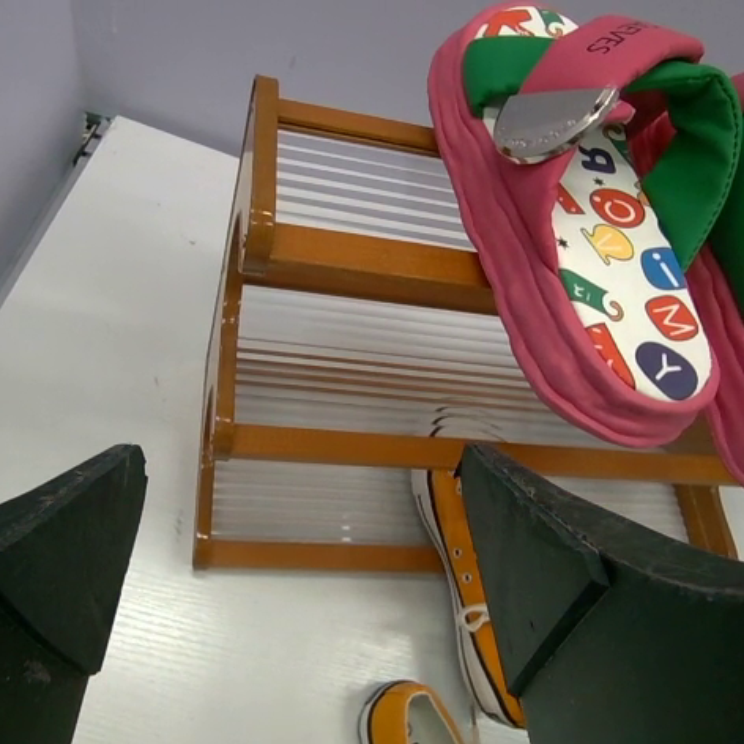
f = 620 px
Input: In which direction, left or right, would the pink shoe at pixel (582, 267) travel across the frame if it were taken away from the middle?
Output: right
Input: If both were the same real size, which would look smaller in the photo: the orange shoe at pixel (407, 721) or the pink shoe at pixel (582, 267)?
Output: the orange shoe
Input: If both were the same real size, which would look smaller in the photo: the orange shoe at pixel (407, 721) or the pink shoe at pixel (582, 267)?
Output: the orange shoe
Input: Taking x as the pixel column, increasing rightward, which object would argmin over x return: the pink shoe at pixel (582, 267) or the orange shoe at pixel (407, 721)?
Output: the orange shoe
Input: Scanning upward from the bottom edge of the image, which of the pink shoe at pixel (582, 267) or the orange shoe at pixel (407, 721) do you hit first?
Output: the orange shoe
